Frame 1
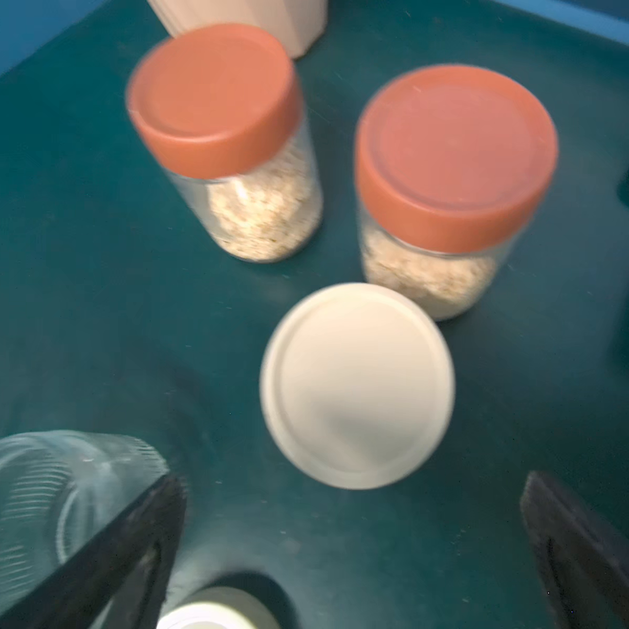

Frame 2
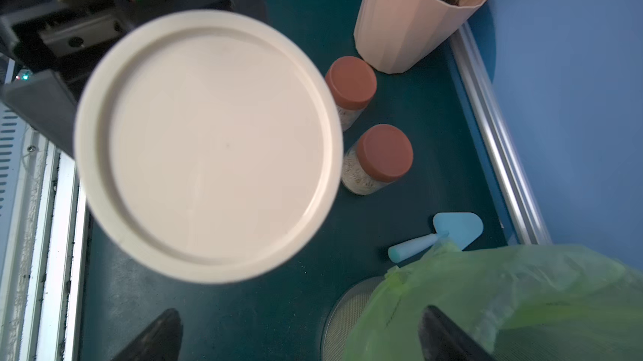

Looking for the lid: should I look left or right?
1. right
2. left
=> 2
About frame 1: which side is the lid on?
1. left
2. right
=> 2
